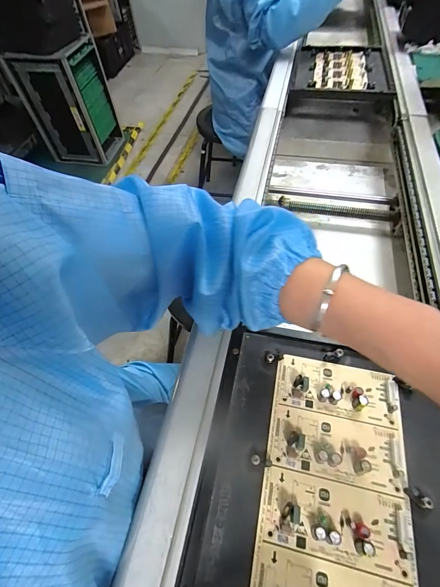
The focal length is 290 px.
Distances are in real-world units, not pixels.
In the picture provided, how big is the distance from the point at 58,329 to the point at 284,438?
0.769 feet

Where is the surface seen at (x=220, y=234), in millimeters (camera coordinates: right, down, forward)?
(0, -52, 254)

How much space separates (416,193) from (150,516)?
0.57 m

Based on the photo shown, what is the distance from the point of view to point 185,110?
219.7 cm

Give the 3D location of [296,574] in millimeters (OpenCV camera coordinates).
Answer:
(61, 224, 233)

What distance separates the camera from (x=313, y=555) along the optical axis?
23.9 cm

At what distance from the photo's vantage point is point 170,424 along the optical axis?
0.29 metres

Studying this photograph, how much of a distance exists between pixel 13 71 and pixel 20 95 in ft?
0.34

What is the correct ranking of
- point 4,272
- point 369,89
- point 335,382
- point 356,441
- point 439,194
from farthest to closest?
1. point 369,89
2. point 439,194
3. point 335,382
4. point 356,441
5. point 4,272

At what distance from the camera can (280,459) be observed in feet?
0.91

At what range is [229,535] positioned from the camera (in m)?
0.25

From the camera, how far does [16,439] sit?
0.15 m

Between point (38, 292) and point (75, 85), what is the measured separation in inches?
64.01

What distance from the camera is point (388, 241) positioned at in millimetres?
555

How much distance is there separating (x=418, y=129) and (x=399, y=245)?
231 millimetres

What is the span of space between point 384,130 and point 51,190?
907 mm

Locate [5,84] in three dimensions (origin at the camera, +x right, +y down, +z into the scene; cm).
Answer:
(-103.9, -101.2, 141.5)

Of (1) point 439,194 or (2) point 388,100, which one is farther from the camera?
(2) point 388,100

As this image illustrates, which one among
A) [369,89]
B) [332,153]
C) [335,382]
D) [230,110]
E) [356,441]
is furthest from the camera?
[230,110]

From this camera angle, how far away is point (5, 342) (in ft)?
0.51

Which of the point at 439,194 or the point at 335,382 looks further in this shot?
the point at 439,194

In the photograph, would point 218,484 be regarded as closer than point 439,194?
Yes

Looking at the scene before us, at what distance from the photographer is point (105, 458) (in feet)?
0.63
